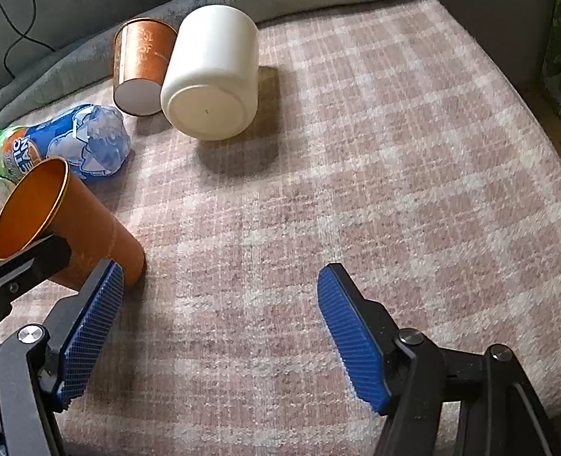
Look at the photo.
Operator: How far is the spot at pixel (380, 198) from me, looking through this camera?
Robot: 20.2 cm
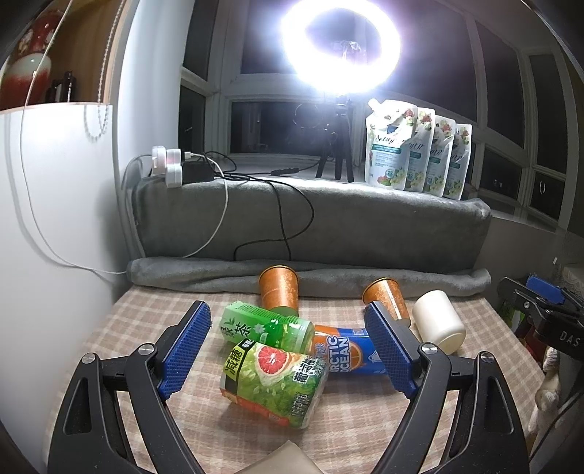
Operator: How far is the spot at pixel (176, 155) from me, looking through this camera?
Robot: 37.5 cm
